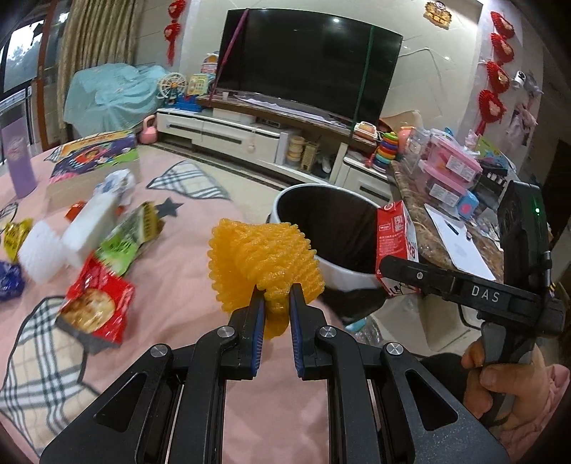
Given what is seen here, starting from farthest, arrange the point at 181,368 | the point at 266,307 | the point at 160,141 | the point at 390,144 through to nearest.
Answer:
the point at 160,141, the point at 390,144, the point at 266,307, the point at 181,368

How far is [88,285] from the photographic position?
0.131m

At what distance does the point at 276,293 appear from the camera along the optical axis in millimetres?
103

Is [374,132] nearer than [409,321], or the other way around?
[409,321]

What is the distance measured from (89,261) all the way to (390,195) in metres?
1.295

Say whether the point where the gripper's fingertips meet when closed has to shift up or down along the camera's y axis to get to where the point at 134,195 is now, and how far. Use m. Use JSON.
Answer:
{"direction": "up", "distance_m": 0.096}

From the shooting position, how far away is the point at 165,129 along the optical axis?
1.514 m

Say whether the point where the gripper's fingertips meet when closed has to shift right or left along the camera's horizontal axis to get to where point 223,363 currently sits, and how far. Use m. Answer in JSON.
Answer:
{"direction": "left", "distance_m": 0.017}

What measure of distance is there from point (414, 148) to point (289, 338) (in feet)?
2.872

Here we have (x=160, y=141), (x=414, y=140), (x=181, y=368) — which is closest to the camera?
(x=181, y=368)

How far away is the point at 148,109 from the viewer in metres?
1.386

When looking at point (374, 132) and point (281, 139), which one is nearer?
point (374, 132)

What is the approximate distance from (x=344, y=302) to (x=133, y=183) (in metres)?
0.300

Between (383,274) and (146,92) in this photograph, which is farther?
(146,92)

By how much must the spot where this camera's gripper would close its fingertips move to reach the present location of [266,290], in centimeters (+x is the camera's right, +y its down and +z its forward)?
(-0.4, -0.8, -2.6)

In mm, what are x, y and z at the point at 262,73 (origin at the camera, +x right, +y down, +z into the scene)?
(-84, -1089, 1196)

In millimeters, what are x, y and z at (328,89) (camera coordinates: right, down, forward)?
(326, -884, 1101)

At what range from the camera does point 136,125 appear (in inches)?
54.83

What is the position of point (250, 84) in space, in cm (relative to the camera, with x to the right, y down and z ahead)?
(-17.1, -104.9, 126.9)

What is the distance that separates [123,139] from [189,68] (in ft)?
5.895

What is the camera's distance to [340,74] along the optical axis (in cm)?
100.5

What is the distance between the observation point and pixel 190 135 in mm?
1462

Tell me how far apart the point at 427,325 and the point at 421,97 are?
53.33 inches

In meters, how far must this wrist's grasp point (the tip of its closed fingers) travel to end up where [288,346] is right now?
0.075

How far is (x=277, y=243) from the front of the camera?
11.9 centimetres

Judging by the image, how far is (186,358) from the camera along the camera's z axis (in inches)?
2.60

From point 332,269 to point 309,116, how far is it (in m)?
1.274
